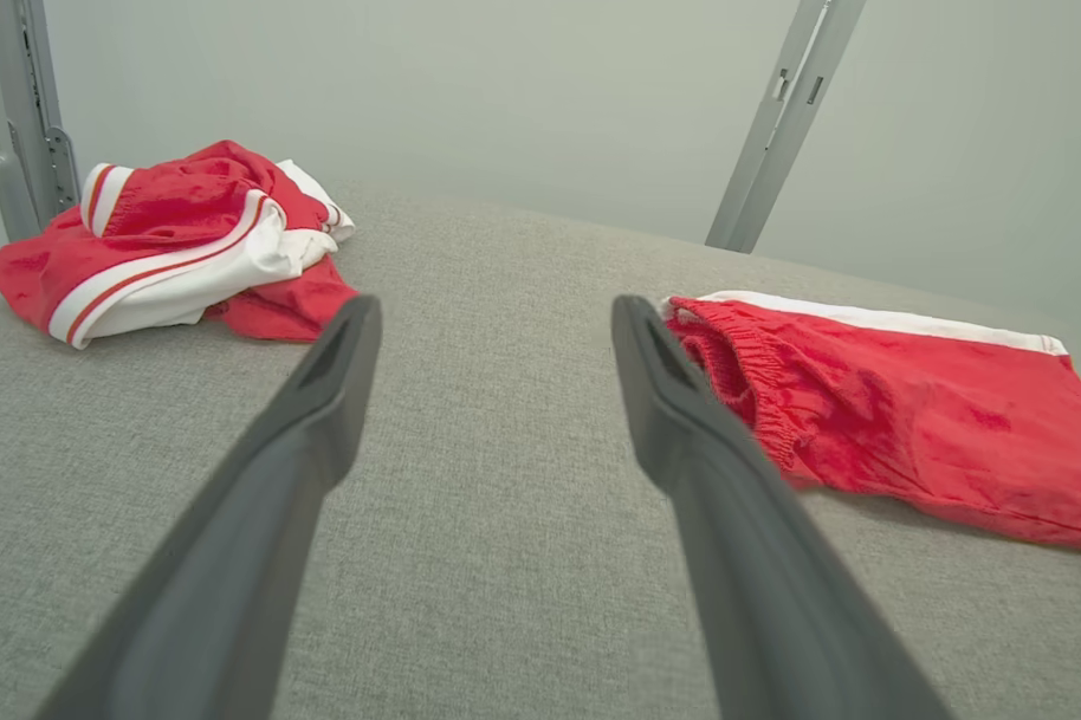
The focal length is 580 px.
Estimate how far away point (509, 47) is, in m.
0.745
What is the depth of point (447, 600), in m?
0.212
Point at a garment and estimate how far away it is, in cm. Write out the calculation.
Position in the image: (196, 237)
Edges: (170, 162), (176, 322)
Apparent size = sqrt((176 - 170)^2 + (322 - 162)^2) = 160 px
Actual size ≈ 8.6 cm
Distance = focal length * actual size / apparent size = 580 * 8.6 / 160 = 31.2 cm
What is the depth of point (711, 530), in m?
0.067
